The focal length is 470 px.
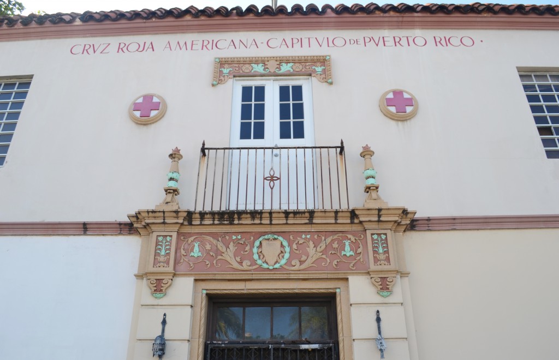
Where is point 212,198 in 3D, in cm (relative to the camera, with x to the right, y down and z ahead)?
(-84, 23, 588)

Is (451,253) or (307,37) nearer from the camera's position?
(451,253)

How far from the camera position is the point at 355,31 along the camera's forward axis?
24.1 ft

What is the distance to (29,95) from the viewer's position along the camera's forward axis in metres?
6.98

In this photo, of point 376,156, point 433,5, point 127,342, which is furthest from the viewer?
point 433,5

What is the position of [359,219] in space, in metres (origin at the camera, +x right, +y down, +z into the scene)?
(0.94, 0.46, 5.48)

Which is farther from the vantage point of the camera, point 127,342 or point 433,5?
point 433,5

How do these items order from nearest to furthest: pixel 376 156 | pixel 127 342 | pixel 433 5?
pixel 127 342, pixel 376 156, pixel 433 5

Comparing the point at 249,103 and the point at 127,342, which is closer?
the point at 127,342

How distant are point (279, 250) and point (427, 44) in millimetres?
4082

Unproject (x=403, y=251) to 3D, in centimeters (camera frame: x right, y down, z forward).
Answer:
(145, 84, 550)

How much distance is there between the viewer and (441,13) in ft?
23.9

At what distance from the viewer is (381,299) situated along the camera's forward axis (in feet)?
16.9

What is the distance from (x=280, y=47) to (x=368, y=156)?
2.41m

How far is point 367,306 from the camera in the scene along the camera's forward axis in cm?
514

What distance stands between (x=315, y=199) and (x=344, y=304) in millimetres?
1412

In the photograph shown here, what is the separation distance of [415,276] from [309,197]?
5.30ft

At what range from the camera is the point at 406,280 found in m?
5.35

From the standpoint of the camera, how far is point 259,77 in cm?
697

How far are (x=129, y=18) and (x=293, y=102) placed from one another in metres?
2.98

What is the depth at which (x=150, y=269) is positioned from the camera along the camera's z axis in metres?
5.34

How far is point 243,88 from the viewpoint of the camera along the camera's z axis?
22.8 feet

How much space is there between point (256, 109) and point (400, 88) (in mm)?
2111
